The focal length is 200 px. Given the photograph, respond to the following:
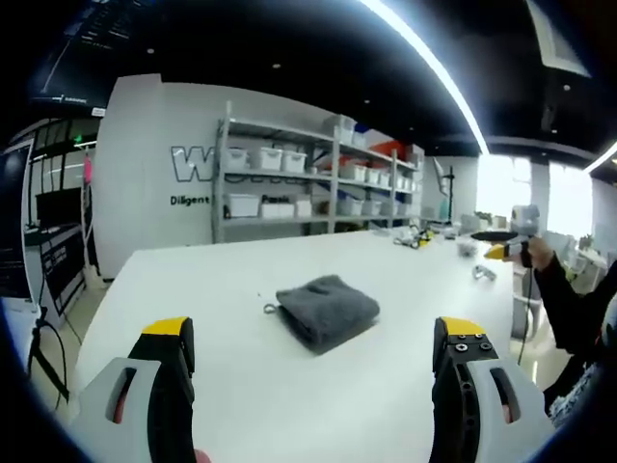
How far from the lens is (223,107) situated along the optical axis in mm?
2252

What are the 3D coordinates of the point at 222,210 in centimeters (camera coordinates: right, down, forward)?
(-92.1, -20.3, 194.4)

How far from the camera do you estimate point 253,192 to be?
108.89 inches

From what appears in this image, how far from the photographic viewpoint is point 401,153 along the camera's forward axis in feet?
15.237

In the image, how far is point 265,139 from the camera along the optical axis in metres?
2.683

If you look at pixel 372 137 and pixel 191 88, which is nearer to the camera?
pixel 191 88

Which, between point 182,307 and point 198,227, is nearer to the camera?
point 182,307

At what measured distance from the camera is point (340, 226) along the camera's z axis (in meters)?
3.532

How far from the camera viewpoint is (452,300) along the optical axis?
49.4cm

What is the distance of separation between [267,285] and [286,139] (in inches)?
101.43

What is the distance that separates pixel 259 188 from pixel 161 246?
1.591 metres

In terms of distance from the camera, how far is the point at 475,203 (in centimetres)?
425.6

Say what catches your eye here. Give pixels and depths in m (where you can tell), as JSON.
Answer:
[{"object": "dark sleeve", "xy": [574, 309]}, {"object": "folded grey towel", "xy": [327, 309], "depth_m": 0.377}, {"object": "white table", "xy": [192, 280], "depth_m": 0.558}]

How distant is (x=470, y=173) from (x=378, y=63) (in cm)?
435.6

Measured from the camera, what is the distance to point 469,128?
3.129 m

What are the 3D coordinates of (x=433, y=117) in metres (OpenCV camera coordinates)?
(2.429, -2.276, 3.111)

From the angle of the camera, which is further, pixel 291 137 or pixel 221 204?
pixel 291 137

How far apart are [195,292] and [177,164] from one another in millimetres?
2308
